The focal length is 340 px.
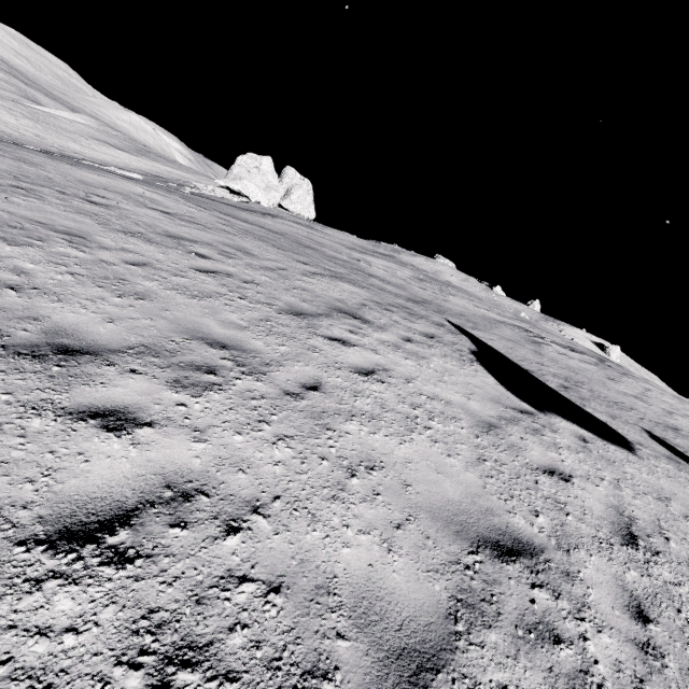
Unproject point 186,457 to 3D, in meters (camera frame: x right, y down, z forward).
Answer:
(-1.36, 0.97, 2.98)

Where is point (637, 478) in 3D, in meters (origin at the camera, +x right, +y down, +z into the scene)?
(5.34, 2.44, 6.27)

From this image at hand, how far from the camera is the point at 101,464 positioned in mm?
2629

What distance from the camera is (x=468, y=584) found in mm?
2914

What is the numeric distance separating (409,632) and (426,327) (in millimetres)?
8584

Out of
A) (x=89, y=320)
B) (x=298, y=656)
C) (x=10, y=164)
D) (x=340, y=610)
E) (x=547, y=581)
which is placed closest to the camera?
(x=298, y=656)

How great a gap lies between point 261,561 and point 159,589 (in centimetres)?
64

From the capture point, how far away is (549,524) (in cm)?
404

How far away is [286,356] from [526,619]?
3.97 metres

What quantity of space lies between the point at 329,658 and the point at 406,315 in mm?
9307

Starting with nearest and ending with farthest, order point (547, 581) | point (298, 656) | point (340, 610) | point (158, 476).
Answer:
1. point (298, 656)
2. point (340, 610)
3. point (158, 476)
4. point (547, 581)

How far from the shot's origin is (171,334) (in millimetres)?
4590

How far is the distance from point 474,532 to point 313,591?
73.5 inches

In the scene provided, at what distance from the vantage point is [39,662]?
5.39 feet

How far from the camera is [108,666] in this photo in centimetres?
171

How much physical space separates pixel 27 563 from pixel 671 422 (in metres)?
16.1

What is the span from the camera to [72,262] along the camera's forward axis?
5.34 meters

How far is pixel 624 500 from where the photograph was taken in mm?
5332

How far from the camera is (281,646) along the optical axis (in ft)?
6.73

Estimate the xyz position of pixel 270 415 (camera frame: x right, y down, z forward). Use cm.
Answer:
(-83, 80, 389)

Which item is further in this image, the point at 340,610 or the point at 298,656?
the point at 340,610

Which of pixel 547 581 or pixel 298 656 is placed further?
pixel 547 581

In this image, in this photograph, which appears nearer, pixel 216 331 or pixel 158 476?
pixel 158 476
